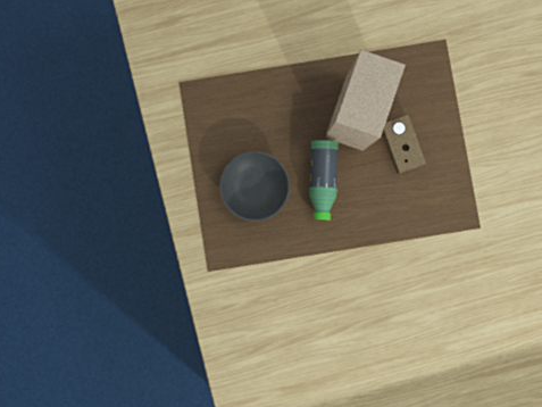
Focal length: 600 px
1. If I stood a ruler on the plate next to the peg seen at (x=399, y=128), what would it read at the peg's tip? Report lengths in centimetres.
Approximately 0.6 cm.
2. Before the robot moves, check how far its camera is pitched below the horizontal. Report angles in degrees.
Approximately 88 degrees.
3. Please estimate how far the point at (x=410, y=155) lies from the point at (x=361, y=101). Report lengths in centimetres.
Approximately 21.6 cm.
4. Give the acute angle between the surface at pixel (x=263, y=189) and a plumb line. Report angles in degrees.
Approximately 90 degrees.
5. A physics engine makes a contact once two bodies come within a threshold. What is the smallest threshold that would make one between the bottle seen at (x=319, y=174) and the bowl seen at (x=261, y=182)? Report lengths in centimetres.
Approximately 3.9 cm.
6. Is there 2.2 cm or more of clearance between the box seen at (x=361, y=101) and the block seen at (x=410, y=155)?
No.
